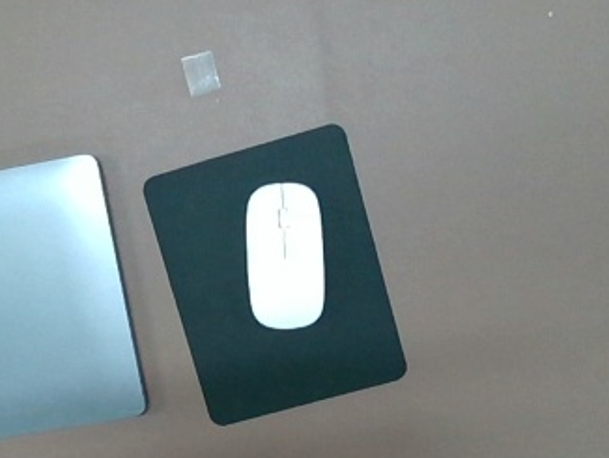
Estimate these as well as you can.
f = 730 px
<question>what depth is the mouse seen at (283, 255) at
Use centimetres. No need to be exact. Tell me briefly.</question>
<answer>Close to 57 centimetres.</answer>
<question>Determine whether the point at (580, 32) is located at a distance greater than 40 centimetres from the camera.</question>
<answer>Yes.</answer>
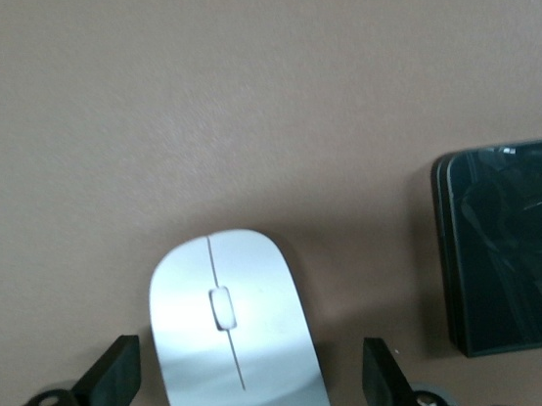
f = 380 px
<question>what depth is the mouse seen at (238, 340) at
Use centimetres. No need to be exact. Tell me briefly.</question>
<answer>Close to 14 centimetres.</answer>
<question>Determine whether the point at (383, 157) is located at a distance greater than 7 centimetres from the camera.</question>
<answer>Yes.</answer>
